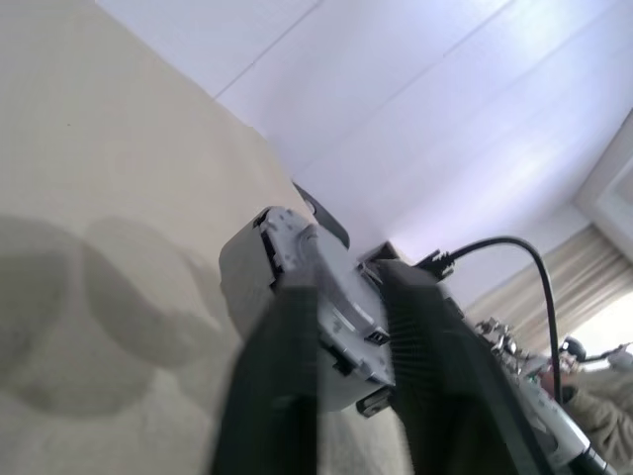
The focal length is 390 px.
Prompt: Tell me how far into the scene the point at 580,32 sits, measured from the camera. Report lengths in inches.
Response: About 36.2in.

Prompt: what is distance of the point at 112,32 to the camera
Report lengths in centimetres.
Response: About 46.8cm.

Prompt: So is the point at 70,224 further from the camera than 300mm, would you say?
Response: Nope.

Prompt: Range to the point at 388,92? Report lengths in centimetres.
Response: About 87.3cm.

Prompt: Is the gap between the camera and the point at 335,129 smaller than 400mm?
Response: Nope.

